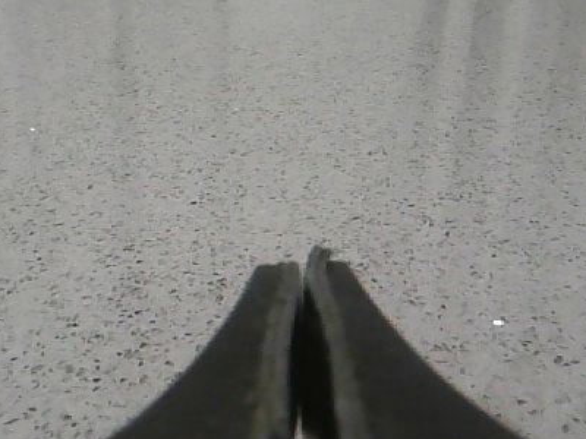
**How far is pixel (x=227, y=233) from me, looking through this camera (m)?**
0.280 m

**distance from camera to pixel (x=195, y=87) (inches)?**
16.3 in

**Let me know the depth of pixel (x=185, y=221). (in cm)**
28.8 cm

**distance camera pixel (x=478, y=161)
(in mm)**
328 mm

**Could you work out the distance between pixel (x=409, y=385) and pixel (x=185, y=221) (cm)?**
21.4 cm

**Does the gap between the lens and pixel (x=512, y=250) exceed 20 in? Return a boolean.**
false

